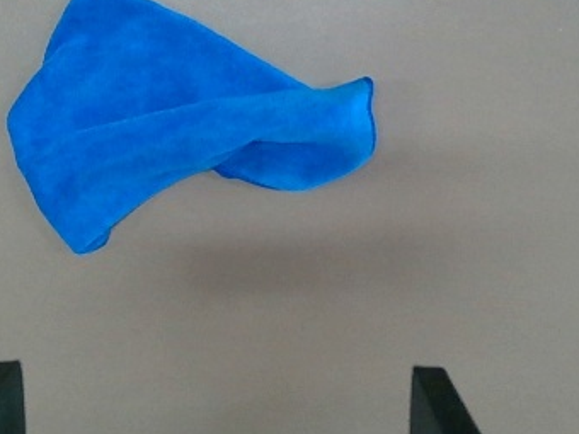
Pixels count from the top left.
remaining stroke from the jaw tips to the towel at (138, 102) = 15 inches
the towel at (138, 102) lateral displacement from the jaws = Left 4 inches
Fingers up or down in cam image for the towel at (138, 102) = Up
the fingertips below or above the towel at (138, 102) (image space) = Below
